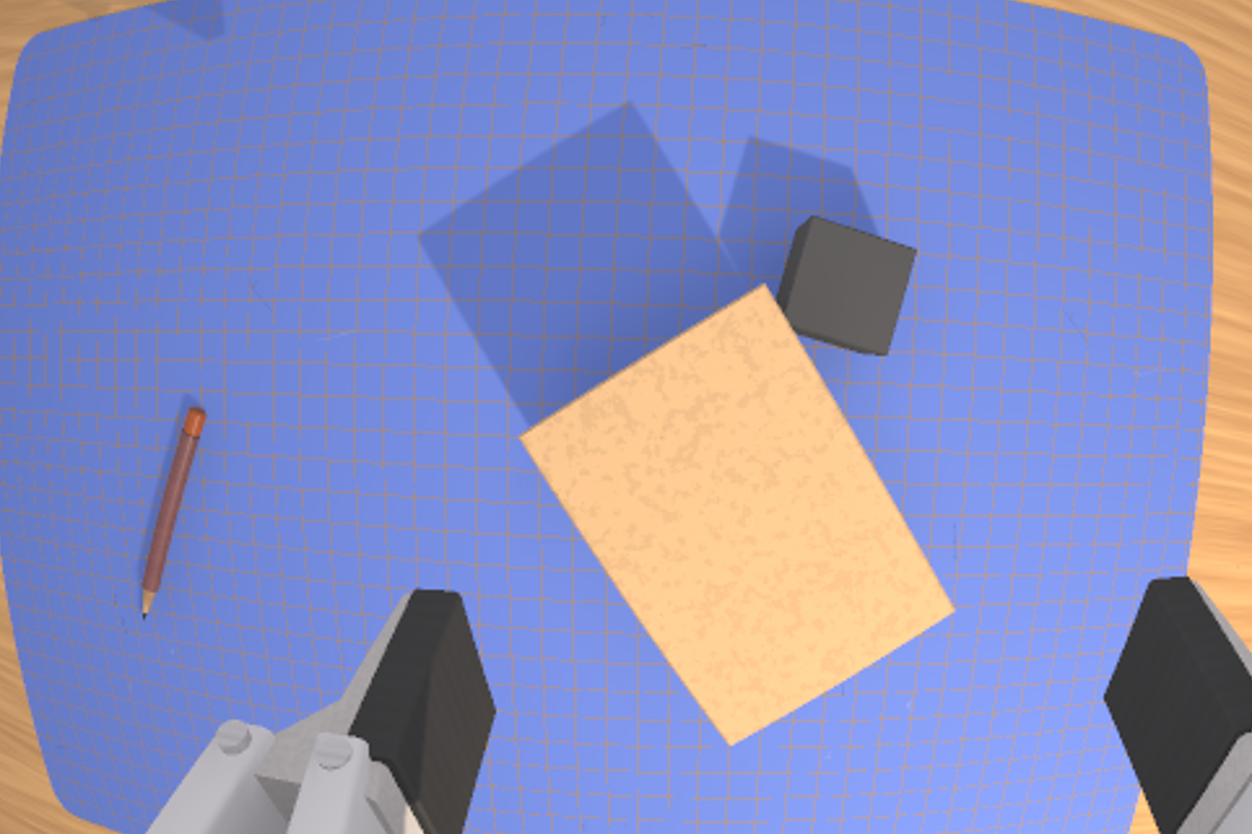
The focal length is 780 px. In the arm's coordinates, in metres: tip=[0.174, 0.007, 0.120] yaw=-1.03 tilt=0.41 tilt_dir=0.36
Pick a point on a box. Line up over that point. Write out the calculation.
Box: pixel (738, 515)
Where the gripper would land: (749, 506)
Error right in the picture ≈ -0.003 m
Error up in the picture ≈ -0.003 m
Picture right, in the arm's axes = (cos(yaw), sin(yaw)) = (cos(-1.03), sin(-1.03)) = (0.515, -0.857)
Picture up, in the arm's axes = (-sin(yaw), cos(yaw)) = (0.857, 0.515)
Move = error right × picture right + error up × picture up = -0.003 × (0.515, -0.857) + (-0.003) × (0.857, 0.515) = (-0.004, 0.001) m
Target = tip + move = (0.174, 0.007) + (-0.004, 0.001) = (0.170, 0.008) m
Length of the move = √((-0.004)² + 0.001²) = 0.004 m
Already lined up (within 0.02 m)? 0.004 < 0.02, so yes
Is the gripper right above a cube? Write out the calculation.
Cube: pixel (845, 287)
Where the gripper would land: (749, 506)
Error right in the picture ≈ 0.036 m
Error up in the picture ≈ 0.064 m
Picture right, in the arm's axes = (cos(yaw), sin(yaw)) = (cos(-1.03), sin(-1.03)) = (0.515, -0.857)
Picture up, in the arm's axes = (-sin(yaw), cos(yaw)) = (0.857, 0.515)
Move = error right × picture right + error up × picture up = 0.036 × (0.515, -0.857) + 0.064 × (0.857, 0.515) = (0.073, 0.002) m
Target = tip + move = (0.174, 0.007) + (0.073, 0.002) = (0.247, 0.009) m
Length of the move = √(0.073² + 0.002²) = 0.073 m
Lined up (within 0.02 m)? 0.073 ≥ 0.02, so no
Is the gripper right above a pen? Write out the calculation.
Pen: pixel (172, 505)
Where the gripper would land: (749, 506)
Error right in the picture ≈ -0.239 m
Error up in the picture ≈ -0.016 m
Picture right, in the arm's axes = (cos(yaw), sin(yaw)) = (cos(-1.03), sin(-1.03)) = (0.515, -0.857)
Picture up, in the arm's axes = (-sin(yaw), cos(yaw)) = (0.857, 0.515)
Move = error right × picture right + error up × picture up = -0.239 × (0.515, -0.857) + (-0.016) × (0.857, 0.515) = (-0.137, 0.197) m
Target = tip + move = (0.174, 0.007) + (-0.137, 0.197) = (0.037, 0.204) m
Length of the move = √((-0.137)² + 0.197²) = 0.240 m
Lined up (within 0.02 m)? 0.240 ≥ 0.02, so no
